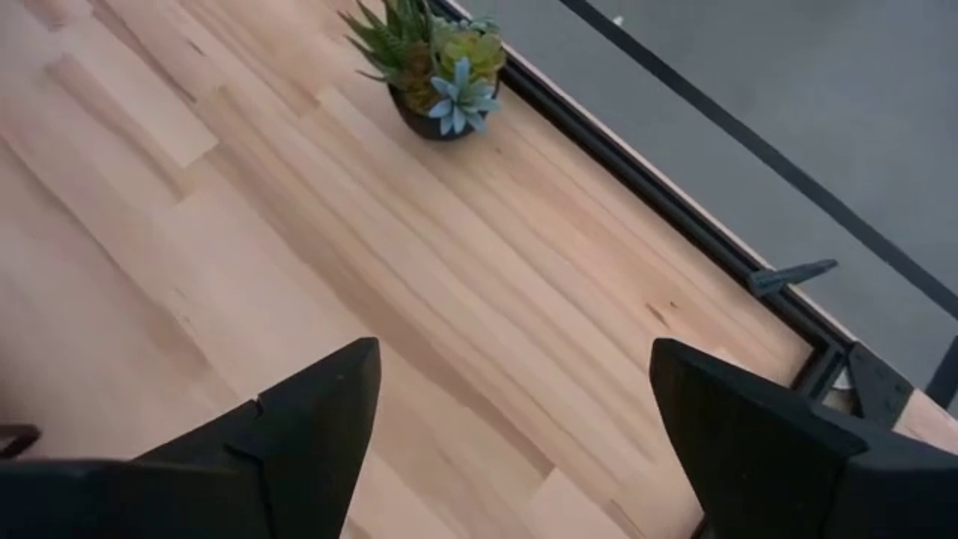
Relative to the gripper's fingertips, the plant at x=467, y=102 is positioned 17 mm left, 47 mm up and 333 mm forward.
